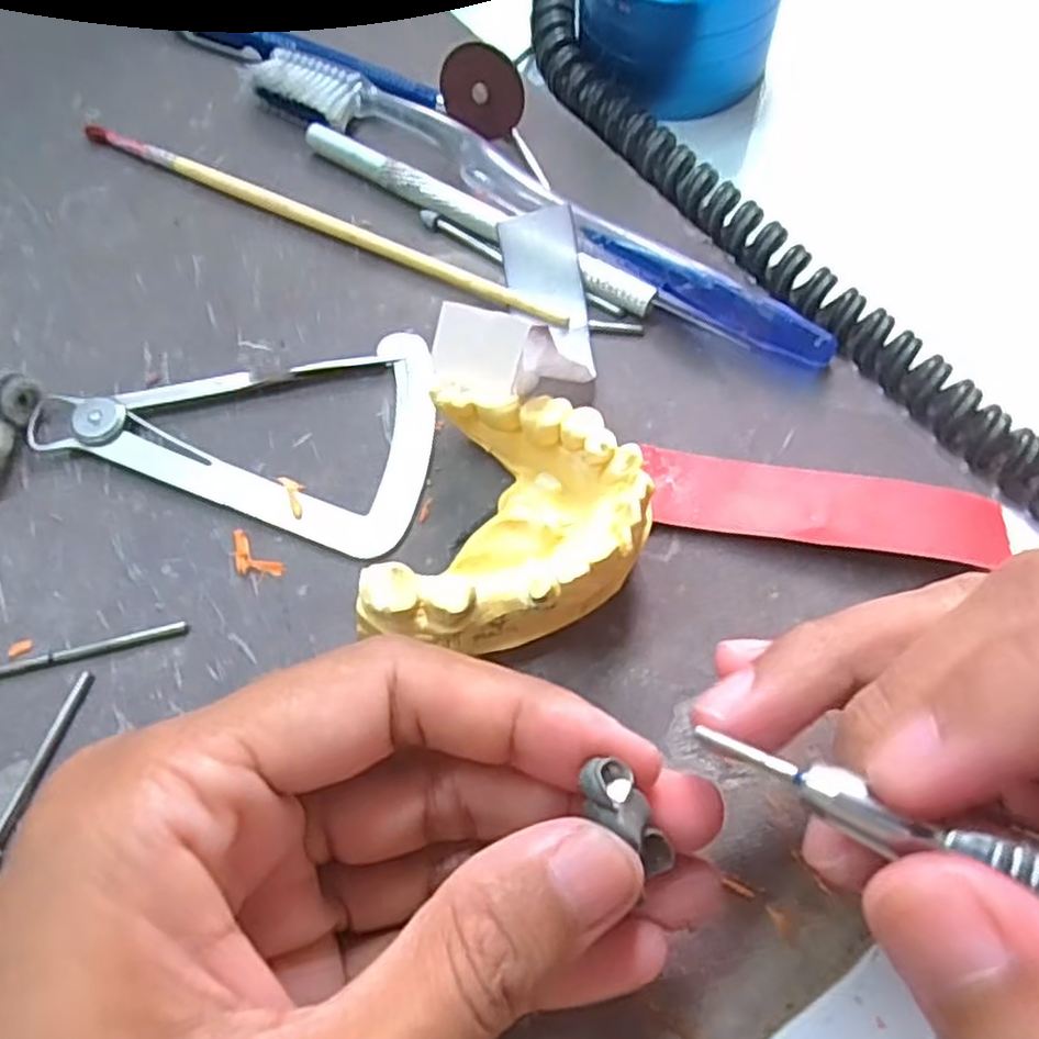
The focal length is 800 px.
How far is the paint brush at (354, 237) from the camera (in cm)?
22.7
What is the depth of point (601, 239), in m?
0.216
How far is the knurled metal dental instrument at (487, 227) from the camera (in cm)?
22.3
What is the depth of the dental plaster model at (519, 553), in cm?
17.3
